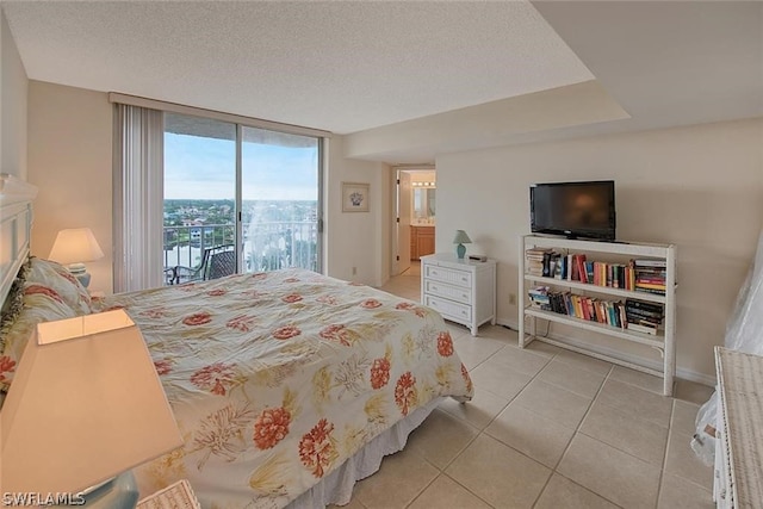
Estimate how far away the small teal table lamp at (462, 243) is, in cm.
387.9
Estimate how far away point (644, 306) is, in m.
2.75
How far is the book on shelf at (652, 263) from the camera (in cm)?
263.8
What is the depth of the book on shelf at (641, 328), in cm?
271.7
